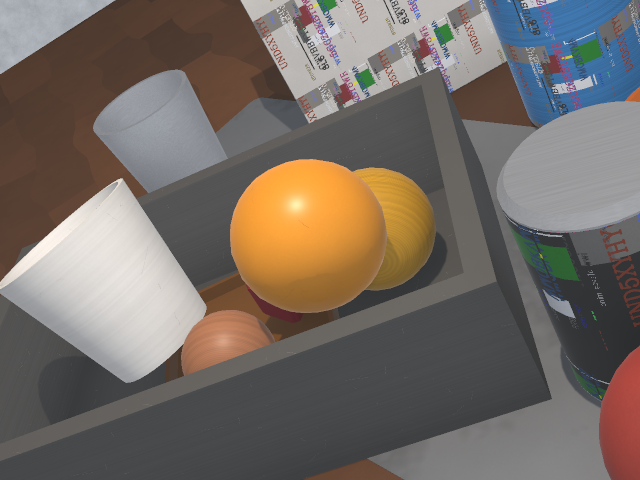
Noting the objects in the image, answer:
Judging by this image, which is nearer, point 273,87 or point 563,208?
point 563,208

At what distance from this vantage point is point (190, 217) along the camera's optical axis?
557 mm

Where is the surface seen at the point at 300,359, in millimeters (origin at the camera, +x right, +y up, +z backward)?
(-8, -51, -373)

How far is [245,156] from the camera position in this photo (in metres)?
0.536

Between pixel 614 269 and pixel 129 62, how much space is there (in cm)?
84.5

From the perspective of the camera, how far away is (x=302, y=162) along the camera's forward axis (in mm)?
407

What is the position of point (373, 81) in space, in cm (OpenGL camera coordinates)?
(3.8, 11.3, -61.8)

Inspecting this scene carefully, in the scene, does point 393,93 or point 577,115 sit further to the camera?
point 393,93

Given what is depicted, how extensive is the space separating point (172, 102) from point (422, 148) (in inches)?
6.39

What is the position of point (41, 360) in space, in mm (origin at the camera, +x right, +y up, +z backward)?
(-173, -75, -539)

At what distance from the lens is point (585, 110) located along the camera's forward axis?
0.346 meters

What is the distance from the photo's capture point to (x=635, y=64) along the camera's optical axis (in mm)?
496

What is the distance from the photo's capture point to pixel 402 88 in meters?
0.510

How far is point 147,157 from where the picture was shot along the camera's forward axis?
567 millimetres

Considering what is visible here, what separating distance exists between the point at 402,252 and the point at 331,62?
0.655 ft

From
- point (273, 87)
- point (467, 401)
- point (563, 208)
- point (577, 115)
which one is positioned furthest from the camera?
point (273, 87)

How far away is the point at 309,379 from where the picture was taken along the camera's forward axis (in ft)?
1.246

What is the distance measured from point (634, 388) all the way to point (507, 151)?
281 mm

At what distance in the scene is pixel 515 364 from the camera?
14.77 inches

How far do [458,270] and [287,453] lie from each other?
0.467 feet

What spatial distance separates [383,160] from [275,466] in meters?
0.205

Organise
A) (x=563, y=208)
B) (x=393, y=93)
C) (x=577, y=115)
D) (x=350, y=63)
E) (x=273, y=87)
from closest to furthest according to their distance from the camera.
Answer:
(x=563, y=208)
(x=577, y=115)
(x=393, y=93)
(x=350, y=63)
(x=273, y=87)

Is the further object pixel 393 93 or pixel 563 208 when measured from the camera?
pixel 393 93
